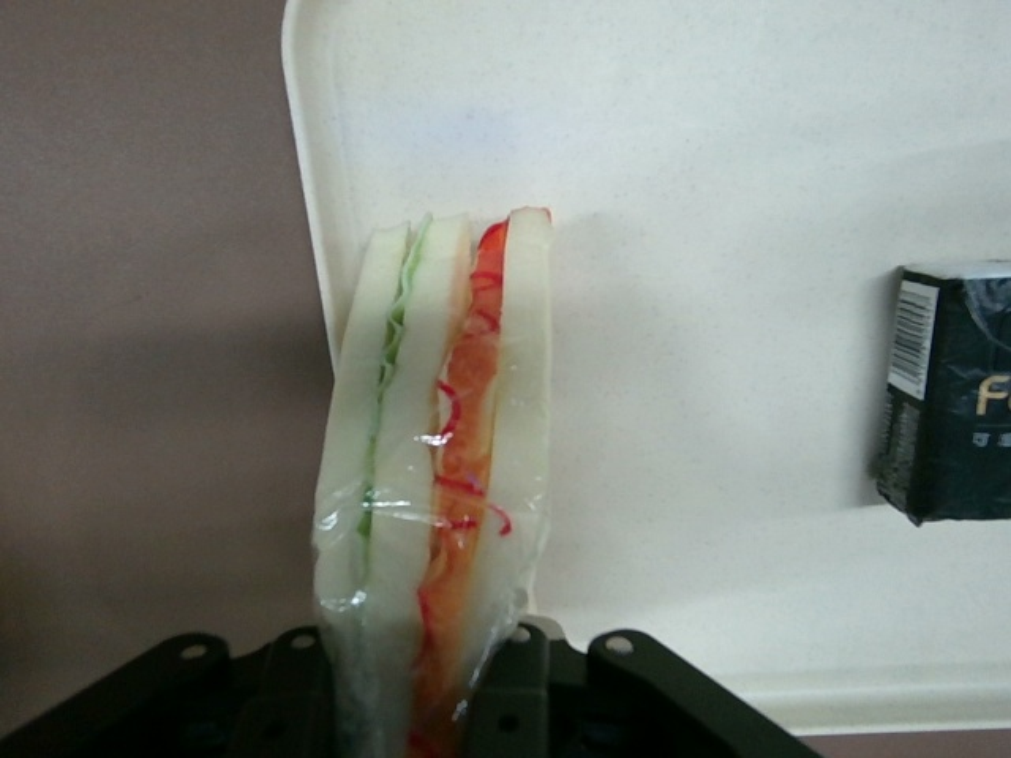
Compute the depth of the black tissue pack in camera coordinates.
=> 173 millimetres
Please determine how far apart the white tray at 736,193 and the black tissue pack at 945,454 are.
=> 95 millimetres
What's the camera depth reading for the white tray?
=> 179 millimetres
